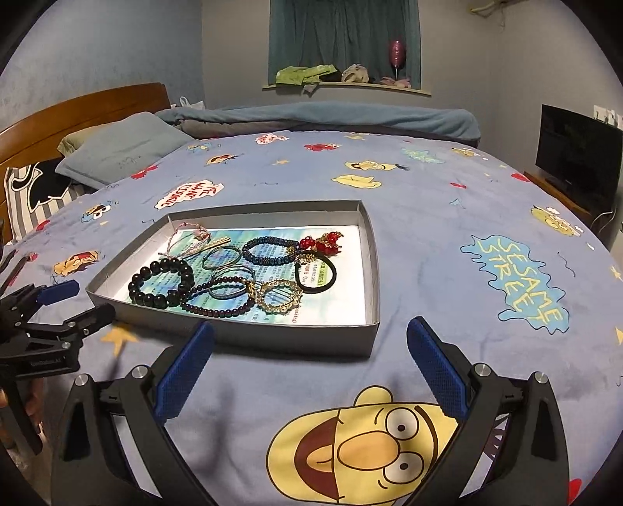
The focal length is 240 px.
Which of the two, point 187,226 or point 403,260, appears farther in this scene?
point 187,226

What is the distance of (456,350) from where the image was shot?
0.238ft

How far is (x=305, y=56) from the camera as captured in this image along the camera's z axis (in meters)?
2.04

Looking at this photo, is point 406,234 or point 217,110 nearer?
point 406,234

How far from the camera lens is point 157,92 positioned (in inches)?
48.46

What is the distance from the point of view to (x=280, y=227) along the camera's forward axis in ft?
1.02

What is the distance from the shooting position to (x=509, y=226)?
11.08 inches

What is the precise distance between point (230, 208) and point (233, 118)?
1.07 metres

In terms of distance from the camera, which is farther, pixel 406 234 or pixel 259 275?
pixel 406 234

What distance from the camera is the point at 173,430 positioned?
0.383 feet

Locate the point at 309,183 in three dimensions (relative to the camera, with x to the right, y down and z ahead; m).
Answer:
(0.002, -0.137, 0.448)

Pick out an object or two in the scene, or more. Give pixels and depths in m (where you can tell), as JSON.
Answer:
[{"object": "gold bracelet", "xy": [280, 298]}, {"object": "dark TV", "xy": [576, 156]}, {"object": "tray", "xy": [273, 206], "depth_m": 0.302}, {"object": "grey pillow", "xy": [117, 152], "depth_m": 0.695}, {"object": "rolled blanket", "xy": [331, 117], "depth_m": 1.039}]

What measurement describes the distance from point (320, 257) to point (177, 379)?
0.19m

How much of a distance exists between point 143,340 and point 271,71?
2.45m

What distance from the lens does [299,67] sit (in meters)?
1.87

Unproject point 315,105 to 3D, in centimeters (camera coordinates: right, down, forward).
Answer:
(3.6, -76.1, 105.1)

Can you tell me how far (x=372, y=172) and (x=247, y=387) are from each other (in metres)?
0.49

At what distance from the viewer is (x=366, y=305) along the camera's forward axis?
182mm
